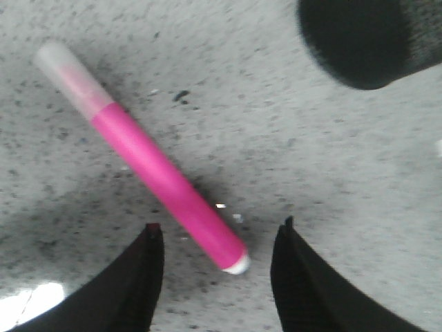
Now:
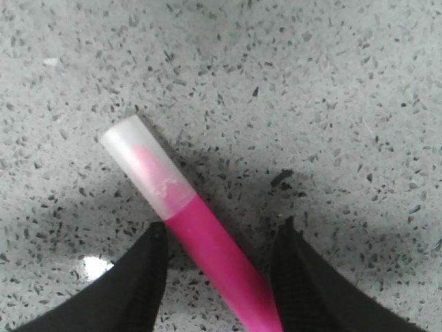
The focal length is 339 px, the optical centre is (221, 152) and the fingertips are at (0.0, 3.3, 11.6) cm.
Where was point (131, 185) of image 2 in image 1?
[61, 98]
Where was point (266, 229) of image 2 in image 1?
[172, 133]
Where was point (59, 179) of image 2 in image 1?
out of view
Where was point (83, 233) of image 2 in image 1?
[19, 137]
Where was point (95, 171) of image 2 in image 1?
[29, 87]
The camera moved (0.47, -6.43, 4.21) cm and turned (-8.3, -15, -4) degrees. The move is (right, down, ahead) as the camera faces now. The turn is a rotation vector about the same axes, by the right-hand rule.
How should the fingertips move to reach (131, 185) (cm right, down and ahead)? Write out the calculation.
Match in image 1: (61, 98)
Lens distortion: small
Without the rotation = (61, 98) rotated by (8.3, 15, 4) degrees = (162, 45)
Shift in y = 45 − 185 = -140 px
Pixels from centre = 45 − 152 = -107 px
Depth = (focal length × move down − pixels from centre × move ahead) ÷ shift = (339 × (-6.43) − (-107) × 4.21) ÷ (-140) = (-2179.77 − (-450.47)) ÷ (-140) = -1729.3 ÷ (-140) = 12.4 cm
Right of the camera = (x − centre x) × depth ÷ focal length = (131 − 221) × 12.4 ÷ 339 = -3.3 cm
Down from the camera = (y − centre y) × depth ÷ focal length = (185 − 152) × 12.4 ÷ 339 = 1.2 cm
From the fingertips = (right, down, depth) − fingertips = (-3.3, 1.2, 12.4) − (0.0, 3.3, 11.6) = (-3.3, -2.1, 0.8) cm
Between the fingers? maybe
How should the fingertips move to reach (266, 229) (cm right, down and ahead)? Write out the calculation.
Match in image 1: (172, 133)
Lens distortion: small
Without the rotation = (172, 133) rotated by (8.3, 15, 4) degrees = (265, 83)
Shift in y = 83 − 229 = -146 px
Pixels from centre = 83 − 152 = -69 px
Depth = (focal length × move down − pixels from centre × move ahead) ÷ shift = (339 × (-6.43) − (-69) × 4.21) ÷ (-146) = (-2179.77 − (-290.49)) ÷ (-146) = -1889.28 ÷ (-146) = 12.9 cm
Right of the camera = (x − centre x) × depth ÷ focal length = (266 − 221) × 12.9 ÷ 339 = 1.7 cm
Down from the camera = (y − centre y) × depth ÷ focal length = (229 − 152) × 12.9 ÷ 339 = 2.9 cm
From the fingertips = (right, down, depth) − fingertips = (1.7, 2.9, 12.9) − (0.0, 3.3, 11.6) = (1.7, -0.4, 1.3) cm
Between the fingers? maybe
